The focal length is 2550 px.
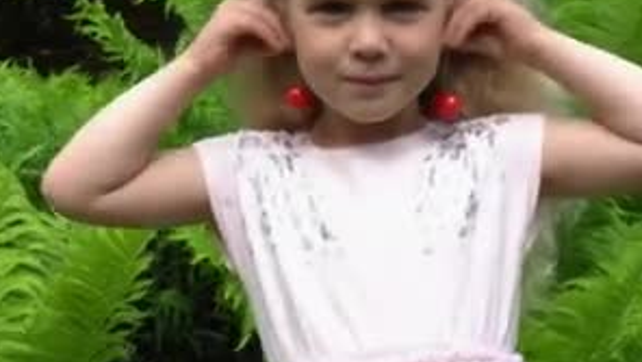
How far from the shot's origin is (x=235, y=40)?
301cm

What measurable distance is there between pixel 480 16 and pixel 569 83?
0.44 ft

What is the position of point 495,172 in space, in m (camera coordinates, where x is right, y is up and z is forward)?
(0.20, 0.01, 2.95)

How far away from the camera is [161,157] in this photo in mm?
3039

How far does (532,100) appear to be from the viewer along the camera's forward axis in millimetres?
3130

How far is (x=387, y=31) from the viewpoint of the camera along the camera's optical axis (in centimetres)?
285

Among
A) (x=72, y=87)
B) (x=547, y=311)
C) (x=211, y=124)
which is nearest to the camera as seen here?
(x=547, y=311)

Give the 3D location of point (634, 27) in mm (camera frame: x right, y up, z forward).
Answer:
(645, 317, 5249)

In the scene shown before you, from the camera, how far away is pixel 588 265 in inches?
199

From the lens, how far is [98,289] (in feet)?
13.0

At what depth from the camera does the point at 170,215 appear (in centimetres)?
304

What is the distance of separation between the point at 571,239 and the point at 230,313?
904mm

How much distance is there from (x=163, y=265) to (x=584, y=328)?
1.46 meters

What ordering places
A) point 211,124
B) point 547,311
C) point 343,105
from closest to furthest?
point 343,105 < point 547,311 < point 211,124

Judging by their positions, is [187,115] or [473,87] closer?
[473,87]

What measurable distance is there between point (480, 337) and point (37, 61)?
63.5 feet

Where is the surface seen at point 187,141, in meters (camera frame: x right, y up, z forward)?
(-0.28, 0.08, 5.28)

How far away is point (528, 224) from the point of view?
9.75 feet

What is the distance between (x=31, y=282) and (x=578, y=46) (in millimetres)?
1250

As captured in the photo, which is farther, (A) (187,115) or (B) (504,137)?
(A) (187,115)

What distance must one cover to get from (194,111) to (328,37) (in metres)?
2.40

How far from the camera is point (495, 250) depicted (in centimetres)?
292

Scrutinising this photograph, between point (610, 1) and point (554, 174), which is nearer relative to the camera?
point (554, 174)
